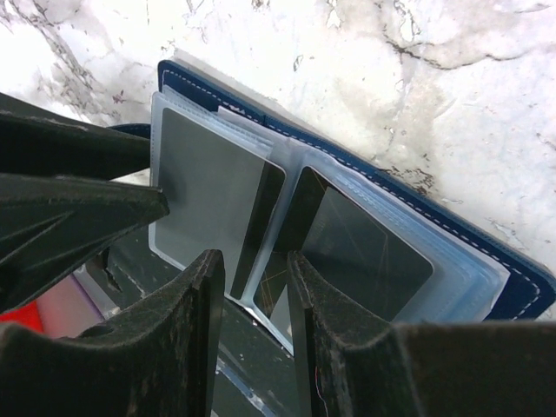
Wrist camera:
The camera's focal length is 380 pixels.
If you measured from the camera, would the point at x=43, y=210 or the point at x=55, y=95 be closer? -> point at x=43, y=210
Quick one: depth of the point at x=242, y=172, in mm? -> 144
I'd like the distance from the camera to the point at x=273, y=122. (in mm) -> 136
